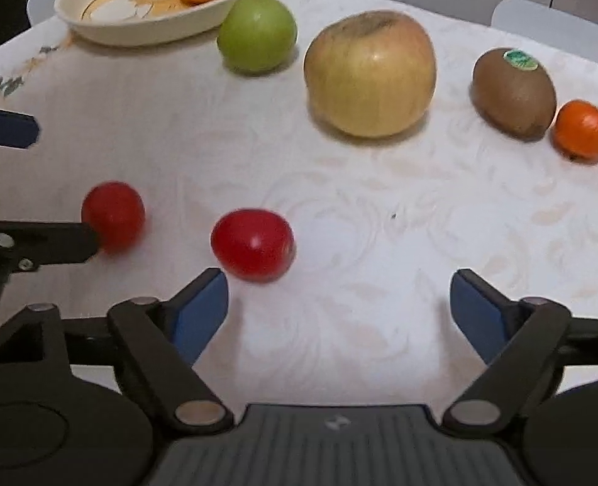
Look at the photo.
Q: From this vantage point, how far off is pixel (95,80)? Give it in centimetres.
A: 31.2 centimetres
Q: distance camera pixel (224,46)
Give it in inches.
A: 11.3 inches
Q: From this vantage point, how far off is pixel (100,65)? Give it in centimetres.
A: 32.4 centimetres
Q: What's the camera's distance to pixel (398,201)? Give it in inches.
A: 9.0 inches
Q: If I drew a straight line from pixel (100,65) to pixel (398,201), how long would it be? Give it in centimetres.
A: 25.3 centimetres
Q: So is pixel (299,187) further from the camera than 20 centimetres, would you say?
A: Yes
